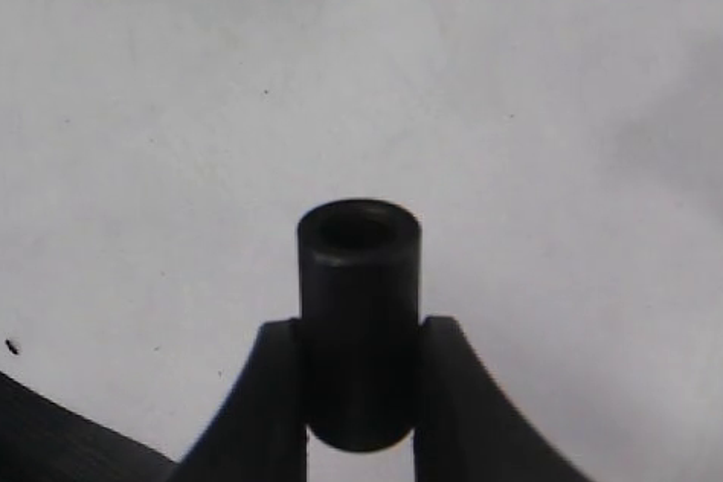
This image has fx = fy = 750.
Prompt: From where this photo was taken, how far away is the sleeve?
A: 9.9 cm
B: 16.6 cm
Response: A

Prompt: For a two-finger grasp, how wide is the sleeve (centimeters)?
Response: 1.6 cm

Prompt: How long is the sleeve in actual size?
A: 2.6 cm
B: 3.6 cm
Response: B

